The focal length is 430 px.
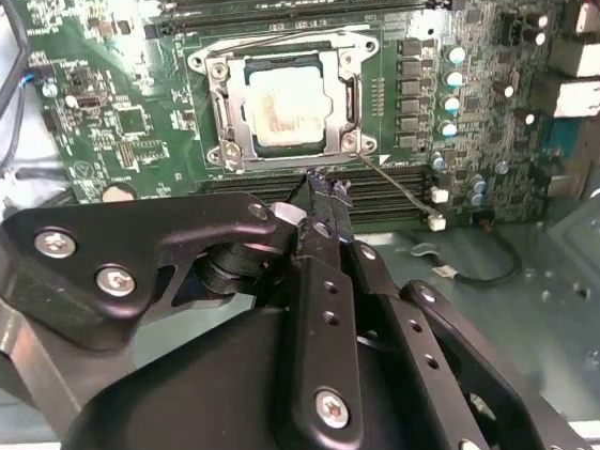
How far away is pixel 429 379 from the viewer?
0.253ft

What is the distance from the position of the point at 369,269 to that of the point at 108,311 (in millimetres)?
72

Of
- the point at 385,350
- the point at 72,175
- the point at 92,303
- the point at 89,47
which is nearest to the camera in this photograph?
the point at 92,303

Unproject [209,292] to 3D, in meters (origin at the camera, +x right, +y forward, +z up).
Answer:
(-0.023, 0.106, -0.017)

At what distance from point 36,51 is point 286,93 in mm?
138

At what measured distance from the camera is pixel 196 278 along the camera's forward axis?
106mm

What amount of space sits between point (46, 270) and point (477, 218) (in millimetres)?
267

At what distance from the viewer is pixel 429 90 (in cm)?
23.8

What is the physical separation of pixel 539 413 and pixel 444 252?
0.185 meters

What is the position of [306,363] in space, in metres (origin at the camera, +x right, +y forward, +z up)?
(0.001, 0.068, -0.022)

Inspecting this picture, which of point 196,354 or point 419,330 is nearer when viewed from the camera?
point 196,354

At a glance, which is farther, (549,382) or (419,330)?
(549,382)

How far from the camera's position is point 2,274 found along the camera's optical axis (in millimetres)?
64

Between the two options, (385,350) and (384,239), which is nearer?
(385,350)

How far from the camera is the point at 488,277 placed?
0.244 meters

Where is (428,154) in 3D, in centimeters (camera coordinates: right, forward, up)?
(7.7, 25.8, 4.3)

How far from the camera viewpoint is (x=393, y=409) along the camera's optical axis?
0.077 metres

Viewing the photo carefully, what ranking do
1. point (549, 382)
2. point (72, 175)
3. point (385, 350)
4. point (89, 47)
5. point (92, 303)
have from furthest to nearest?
1. point (72, 175)
2. point (89, 47)
3. point (549, 382)
4. point (385, 350)
5. point (92, 303)

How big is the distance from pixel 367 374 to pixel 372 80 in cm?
18.9

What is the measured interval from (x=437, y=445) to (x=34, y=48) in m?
0.265

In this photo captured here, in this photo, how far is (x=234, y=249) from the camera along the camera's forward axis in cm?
10.5

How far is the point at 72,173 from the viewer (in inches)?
10.39

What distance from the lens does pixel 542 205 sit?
10.84 inches
